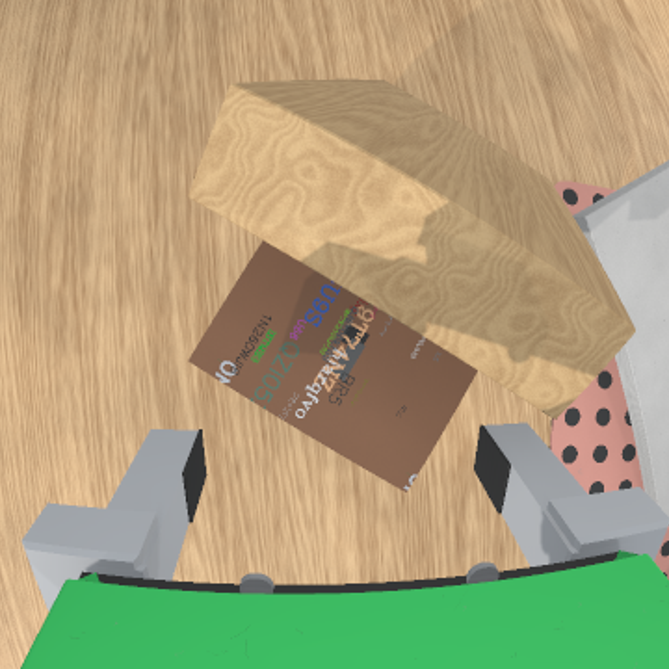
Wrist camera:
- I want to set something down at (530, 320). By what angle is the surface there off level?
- 38 degrees.
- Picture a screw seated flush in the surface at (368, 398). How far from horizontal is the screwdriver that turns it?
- 90 degrees.
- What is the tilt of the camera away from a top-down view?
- 6 degrees.
